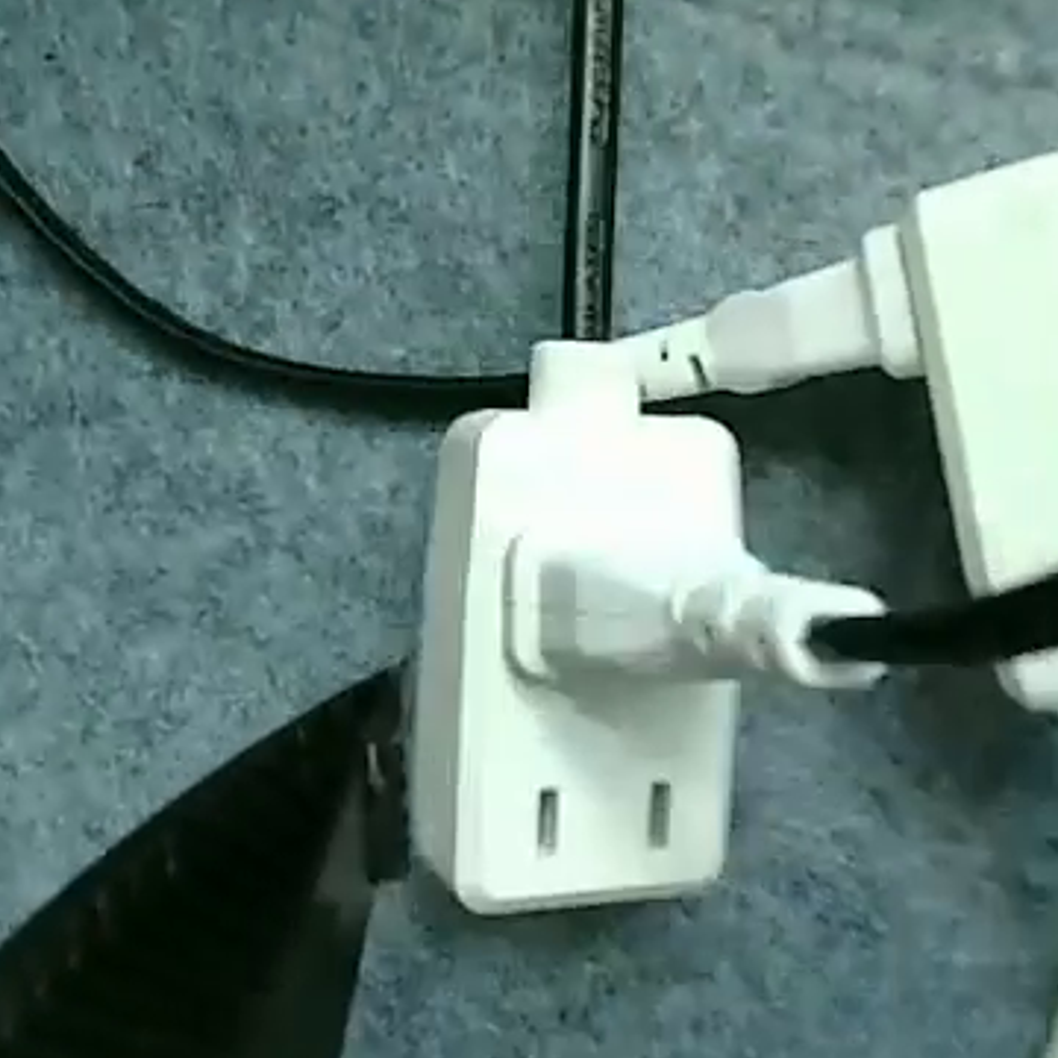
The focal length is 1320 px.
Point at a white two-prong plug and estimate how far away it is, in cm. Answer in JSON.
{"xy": [603, 606], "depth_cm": 11.7}
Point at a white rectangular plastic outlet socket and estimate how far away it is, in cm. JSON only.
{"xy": [577, 797], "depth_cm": 12.9}
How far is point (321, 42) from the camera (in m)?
0.150
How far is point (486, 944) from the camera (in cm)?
15.8
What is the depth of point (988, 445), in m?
0.111
